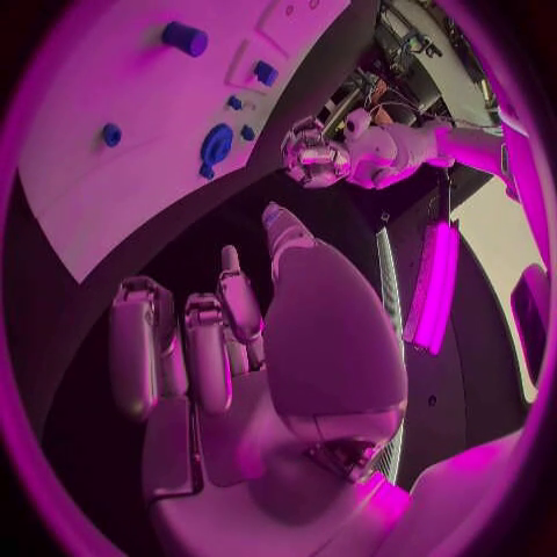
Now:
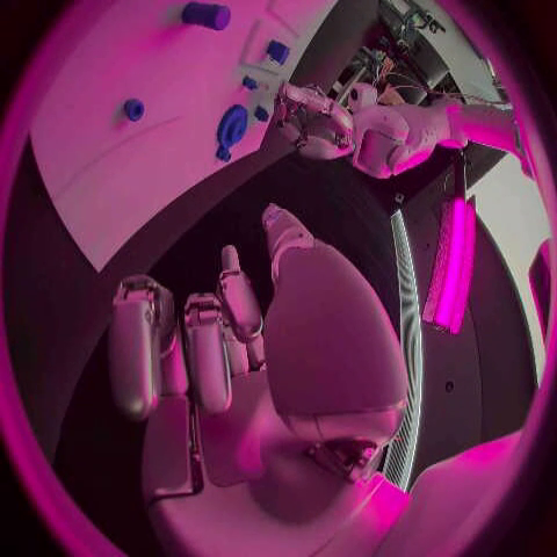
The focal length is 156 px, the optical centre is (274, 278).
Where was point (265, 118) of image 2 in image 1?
[251, 138]
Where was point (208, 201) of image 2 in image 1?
[191, 215]
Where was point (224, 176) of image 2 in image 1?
[208, 192]
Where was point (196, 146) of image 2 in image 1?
[179, 164]
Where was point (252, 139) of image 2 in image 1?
[237, 158]
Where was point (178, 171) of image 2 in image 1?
[160, 188]
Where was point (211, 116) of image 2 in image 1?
[194, 136]
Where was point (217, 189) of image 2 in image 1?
[201, 204]
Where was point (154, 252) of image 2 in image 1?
[136, 264]
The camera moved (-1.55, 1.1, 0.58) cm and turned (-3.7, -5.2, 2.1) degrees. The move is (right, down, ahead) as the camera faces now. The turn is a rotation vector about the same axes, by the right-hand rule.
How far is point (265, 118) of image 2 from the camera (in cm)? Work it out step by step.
In image 1: (251, 138)
Lens distortion: too large to triangulate
Estimated depth ≈ 23.1 cm
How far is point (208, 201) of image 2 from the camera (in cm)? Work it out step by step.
In image 1: (191, 215)
Lens distortion: too large to triangulate
Estimated depth ≈ 32.2 cm
